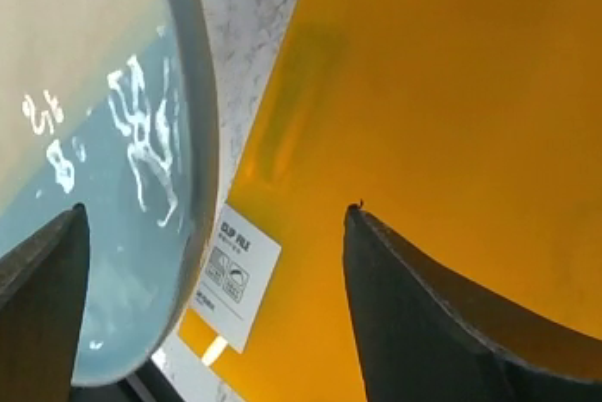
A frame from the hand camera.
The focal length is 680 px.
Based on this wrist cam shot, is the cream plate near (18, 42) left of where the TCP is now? yep
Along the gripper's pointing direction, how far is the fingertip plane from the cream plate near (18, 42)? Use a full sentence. The cream plate near (18, 42) lies ahead of the gripper tips, along the gripper axis, by 58 mm.
